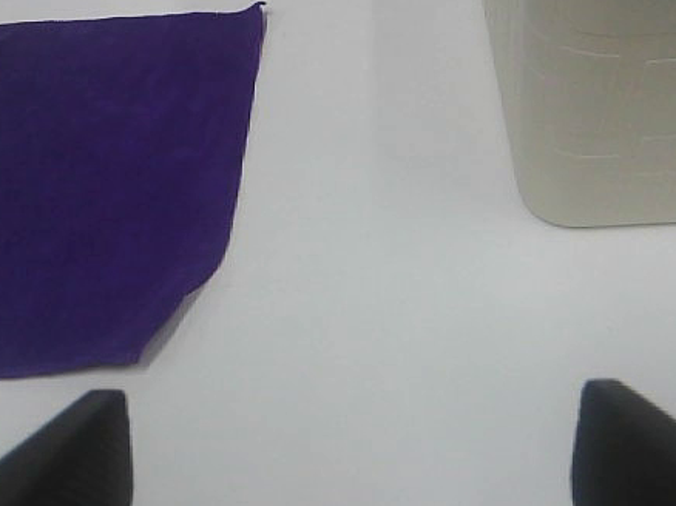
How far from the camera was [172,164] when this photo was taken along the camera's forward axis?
0.503m

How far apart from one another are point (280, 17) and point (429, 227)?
0.246 meters

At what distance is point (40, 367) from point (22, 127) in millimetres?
204

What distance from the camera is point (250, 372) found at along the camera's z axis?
0.402 m

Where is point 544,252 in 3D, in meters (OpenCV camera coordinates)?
(0.116, 0.000, 0.434)

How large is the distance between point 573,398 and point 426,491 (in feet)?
0.282

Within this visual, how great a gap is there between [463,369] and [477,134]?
0.174 m

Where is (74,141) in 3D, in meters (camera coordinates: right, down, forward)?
(-0.177, -0.076, 0.524)

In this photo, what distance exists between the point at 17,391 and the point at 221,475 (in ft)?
0.403

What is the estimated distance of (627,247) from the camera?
43.0 centimetres

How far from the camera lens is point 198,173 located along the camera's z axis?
0.497 m

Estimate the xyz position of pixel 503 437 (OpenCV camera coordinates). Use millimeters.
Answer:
(79, 88, 368)

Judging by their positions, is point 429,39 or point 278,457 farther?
point 429,39

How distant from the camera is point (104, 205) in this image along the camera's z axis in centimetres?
48.7

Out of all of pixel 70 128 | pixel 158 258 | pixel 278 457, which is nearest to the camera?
pixel 278 457

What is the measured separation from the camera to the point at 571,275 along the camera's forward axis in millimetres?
422

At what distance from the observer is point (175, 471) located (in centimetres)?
37.2

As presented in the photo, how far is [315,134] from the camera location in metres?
0.512

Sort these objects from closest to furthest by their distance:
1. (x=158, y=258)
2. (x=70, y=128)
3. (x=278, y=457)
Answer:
1. (x=278, y=457)
2. (x=158, y=258)
3. (x=70, y=128)

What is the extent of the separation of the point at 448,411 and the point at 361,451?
4.7cm

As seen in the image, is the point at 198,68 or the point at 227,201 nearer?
the point at 227,201

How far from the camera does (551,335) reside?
400 mm

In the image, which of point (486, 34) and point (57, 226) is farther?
point (486, 34)
